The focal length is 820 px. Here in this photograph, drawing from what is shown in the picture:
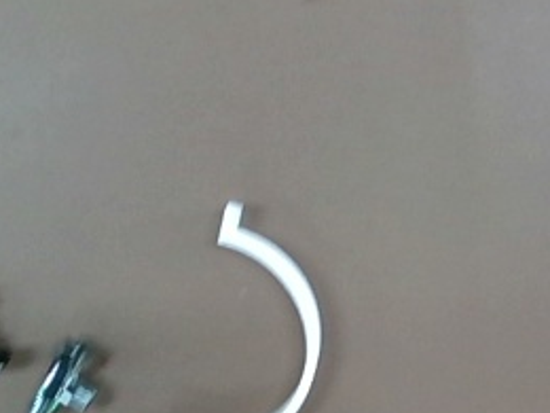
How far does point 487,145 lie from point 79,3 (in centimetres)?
30.2

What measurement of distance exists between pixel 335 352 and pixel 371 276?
0.061 metres

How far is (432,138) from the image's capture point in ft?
1.867

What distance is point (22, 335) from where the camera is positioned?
0.618m

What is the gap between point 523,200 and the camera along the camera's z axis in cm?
56.5

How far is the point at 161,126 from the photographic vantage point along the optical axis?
59.2 centimetres

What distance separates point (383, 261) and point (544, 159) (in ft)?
0.443

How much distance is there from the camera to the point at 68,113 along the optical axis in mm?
600

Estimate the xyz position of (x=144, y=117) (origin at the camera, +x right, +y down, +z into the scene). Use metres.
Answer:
(-0.089, -0.063, 0.593)

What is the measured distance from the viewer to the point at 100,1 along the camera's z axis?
1.936 feet

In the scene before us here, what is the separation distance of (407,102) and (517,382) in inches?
8.51

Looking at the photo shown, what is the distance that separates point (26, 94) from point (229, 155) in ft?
0.487

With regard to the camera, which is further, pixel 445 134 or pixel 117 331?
pixel 117 331

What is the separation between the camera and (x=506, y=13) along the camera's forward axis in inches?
21.84

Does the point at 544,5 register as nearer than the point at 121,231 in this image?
Yes

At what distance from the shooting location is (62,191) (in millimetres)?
606

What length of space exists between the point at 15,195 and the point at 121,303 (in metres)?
0.106

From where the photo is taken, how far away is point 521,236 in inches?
22.32

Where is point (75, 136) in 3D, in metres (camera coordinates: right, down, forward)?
(-0.138, -0.049, 0.601)

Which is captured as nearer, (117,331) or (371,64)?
(371,64)

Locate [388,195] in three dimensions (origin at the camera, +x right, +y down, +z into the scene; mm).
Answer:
(81, -8, 576)
